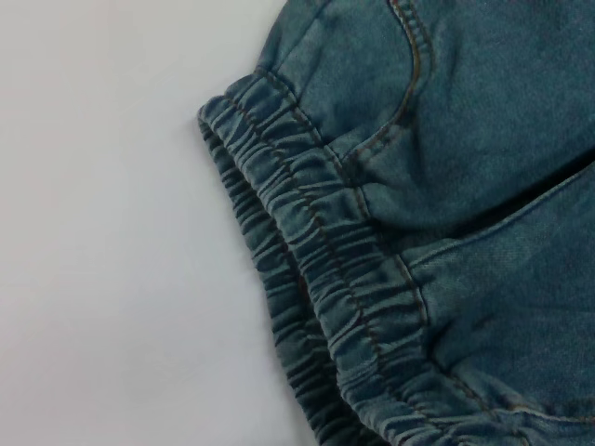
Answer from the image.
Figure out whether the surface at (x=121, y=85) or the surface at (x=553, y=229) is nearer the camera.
the surface at (x=553, y=229)

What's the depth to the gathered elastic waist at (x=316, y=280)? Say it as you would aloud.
twenty-four centimetres

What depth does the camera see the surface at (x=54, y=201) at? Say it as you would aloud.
twenty-eight centimetres

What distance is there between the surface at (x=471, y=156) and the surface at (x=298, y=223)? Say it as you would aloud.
eight centimetres

